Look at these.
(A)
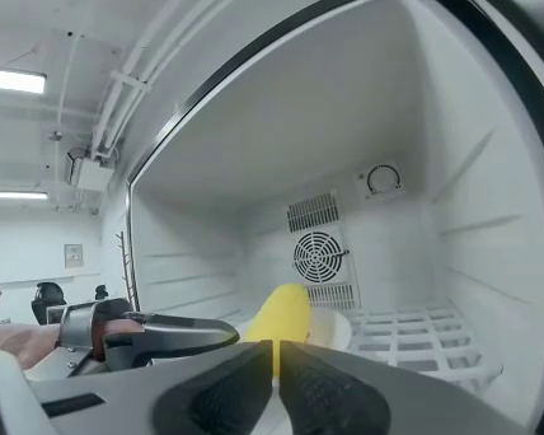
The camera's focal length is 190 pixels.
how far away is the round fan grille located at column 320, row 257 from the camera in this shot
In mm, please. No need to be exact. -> approximately 287mm
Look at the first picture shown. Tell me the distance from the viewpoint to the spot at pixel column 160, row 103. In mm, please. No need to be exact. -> approximately 1857mm
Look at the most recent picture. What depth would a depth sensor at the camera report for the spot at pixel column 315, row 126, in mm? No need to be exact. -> approximately 200mm
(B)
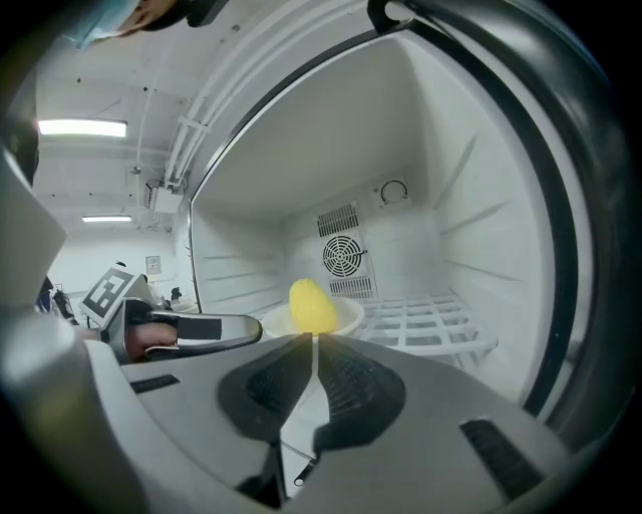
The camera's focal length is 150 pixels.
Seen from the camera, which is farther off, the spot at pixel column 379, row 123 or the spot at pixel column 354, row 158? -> the spot at pixel column 354, row 158
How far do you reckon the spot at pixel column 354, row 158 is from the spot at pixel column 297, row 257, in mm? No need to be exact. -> approximately 242mm
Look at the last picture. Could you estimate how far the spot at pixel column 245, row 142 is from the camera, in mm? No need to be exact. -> approximately 141mm
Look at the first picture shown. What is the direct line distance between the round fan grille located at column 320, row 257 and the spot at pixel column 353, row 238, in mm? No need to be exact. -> approximately 58mm
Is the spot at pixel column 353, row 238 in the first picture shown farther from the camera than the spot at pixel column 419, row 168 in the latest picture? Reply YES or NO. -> YES
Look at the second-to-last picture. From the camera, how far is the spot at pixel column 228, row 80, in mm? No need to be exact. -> approximately 141mm
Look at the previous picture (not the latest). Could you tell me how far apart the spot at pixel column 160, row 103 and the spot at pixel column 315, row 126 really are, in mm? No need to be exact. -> approximately 2394mm
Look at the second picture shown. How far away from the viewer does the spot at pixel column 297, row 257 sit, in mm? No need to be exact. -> approximately 361mm
